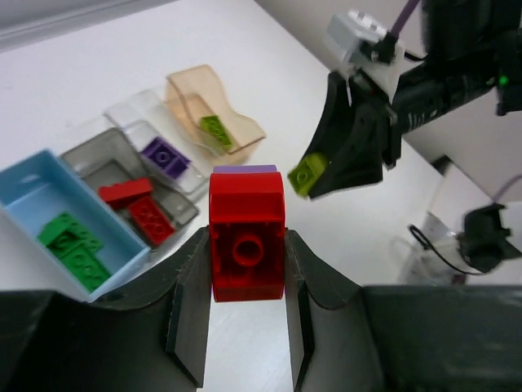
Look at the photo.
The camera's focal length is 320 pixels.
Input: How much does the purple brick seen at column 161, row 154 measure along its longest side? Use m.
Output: 0.061 metres
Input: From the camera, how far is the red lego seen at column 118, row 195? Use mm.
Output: 404 millimetres
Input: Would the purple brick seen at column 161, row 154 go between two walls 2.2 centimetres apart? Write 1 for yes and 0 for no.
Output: 0
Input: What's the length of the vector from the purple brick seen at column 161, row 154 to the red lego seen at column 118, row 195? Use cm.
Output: 7.6 centimetres
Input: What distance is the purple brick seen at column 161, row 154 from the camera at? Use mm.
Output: 428 millimetres
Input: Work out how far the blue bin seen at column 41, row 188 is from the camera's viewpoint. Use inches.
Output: 15.8 inches
